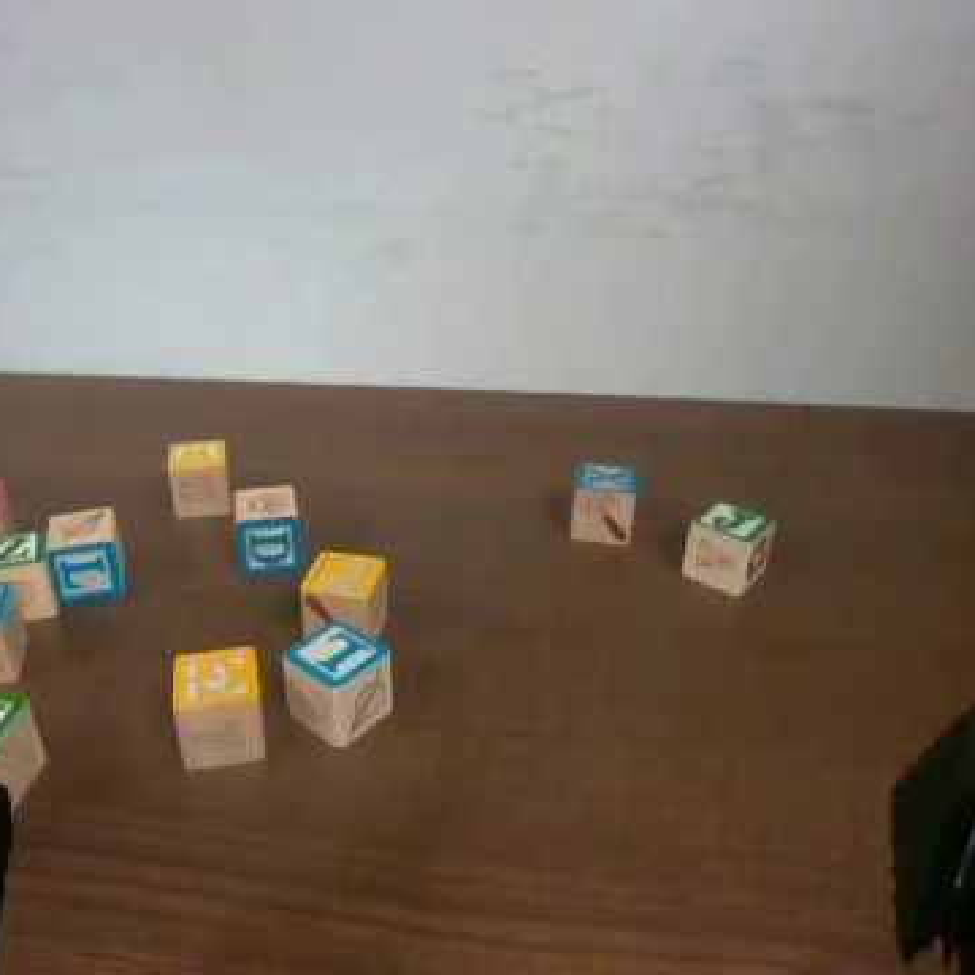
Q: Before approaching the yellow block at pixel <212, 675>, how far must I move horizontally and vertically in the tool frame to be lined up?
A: 7.7cm left / 13.3cm down
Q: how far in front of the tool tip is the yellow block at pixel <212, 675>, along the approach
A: about 20.0cm
